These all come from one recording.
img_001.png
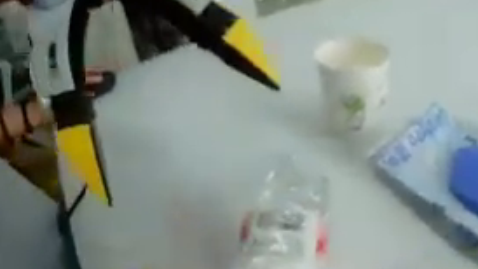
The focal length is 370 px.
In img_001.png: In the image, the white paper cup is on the right.
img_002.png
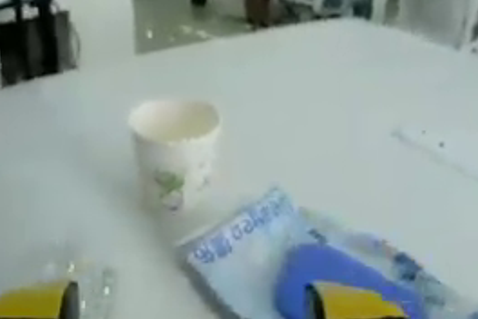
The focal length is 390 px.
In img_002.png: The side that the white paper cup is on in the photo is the left.
